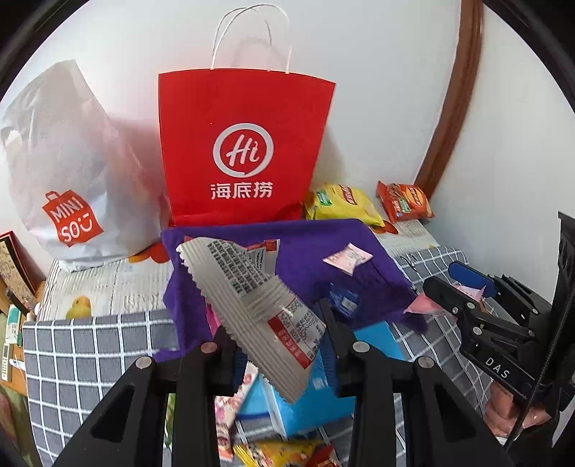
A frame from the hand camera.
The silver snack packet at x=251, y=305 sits 7.7 cm from the camera.
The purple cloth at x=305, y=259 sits 36.1 cm from the camera.
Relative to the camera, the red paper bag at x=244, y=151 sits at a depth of 28.1 cm.
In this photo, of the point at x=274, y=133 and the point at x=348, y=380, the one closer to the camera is the point at x=348, y=380.
